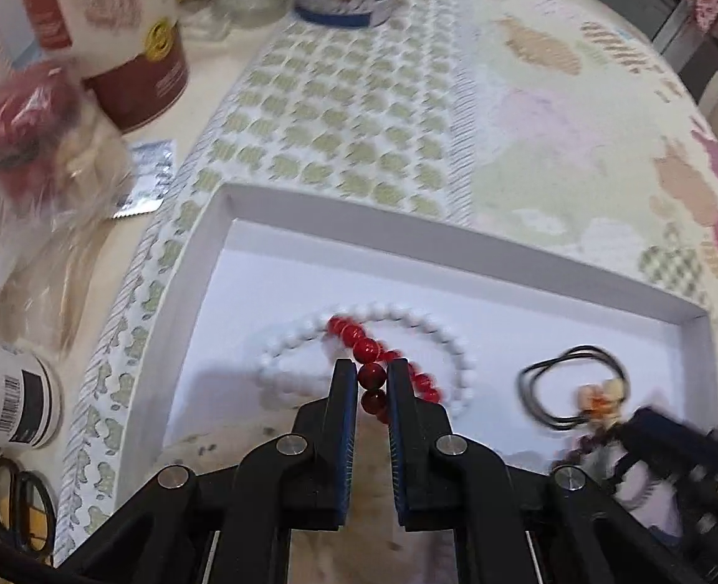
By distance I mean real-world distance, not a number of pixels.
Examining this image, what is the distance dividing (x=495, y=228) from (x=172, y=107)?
0.249m

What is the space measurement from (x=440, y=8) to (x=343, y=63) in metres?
0.178

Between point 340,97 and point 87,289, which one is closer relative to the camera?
point 87,289

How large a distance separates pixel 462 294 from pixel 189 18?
35.6cm

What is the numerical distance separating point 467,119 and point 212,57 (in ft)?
0.722

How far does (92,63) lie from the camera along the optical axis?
0.531ft

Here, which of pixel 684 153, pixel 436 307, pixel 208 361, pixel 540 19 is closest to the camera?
pixel 208 361

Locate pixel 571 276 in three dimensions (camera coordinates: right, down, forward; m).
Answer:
(0.123, -0.008, 0.198)

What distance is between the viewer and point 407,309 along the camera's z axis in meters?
0.195

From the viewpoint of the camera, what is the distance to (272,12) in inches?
11.30

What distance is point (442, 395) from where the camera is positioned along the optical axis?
0.600 ft

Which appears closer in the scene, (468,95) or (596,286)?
(596,286)

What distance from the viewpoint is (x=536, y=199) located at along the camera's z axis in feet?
0.796

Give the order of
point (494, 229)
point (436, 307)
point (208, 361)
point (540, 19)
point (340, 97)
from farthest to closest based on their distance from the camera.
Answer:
point (540, 19), point (340, 97), point (494, 229), point (436, 307), point (208, 361)

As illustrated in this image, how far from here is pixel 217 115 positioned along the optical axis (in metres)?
0.239

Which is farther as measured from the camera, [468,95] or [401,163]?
[468,95]

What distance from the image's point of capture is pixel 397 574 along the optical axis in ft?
0.403

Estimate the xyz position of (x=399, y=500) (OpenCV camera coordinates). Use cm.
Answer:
(0.8, 4.4, 7.3)

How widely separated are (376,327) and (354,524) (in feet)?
0.318

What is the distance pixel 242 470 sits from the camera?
7.3cm

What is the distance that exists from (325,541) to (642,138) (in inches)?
17.61

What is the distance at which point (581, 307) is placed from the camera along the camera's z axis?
0.698 feet

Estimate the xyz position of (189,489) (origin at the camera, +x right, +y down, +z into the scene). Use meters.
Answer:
(-0.036, 0.042, 0.067)
